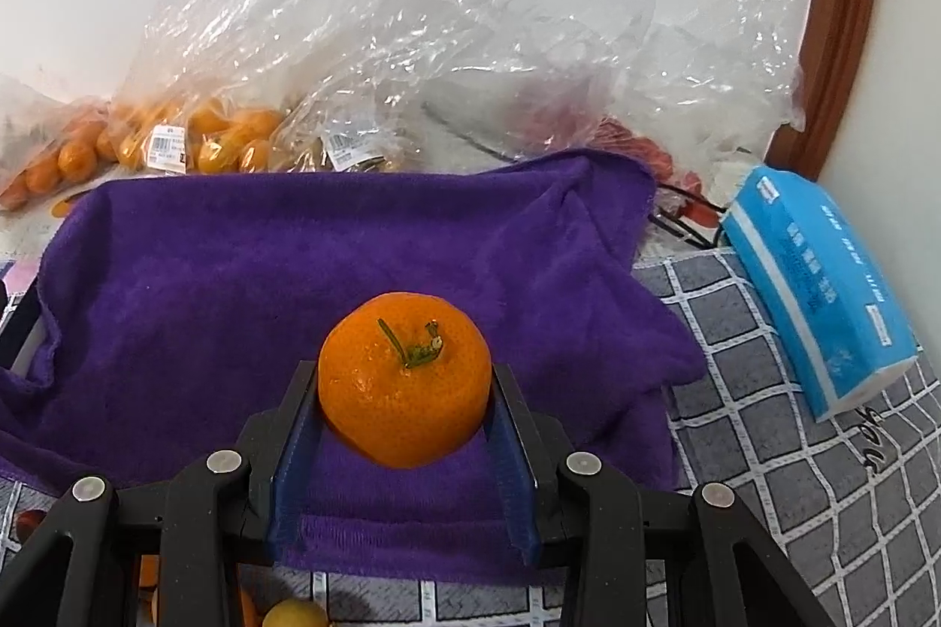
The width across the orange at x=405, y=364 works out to 38 millimeters.
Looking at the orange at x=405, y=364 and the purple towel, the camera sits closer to the orange.
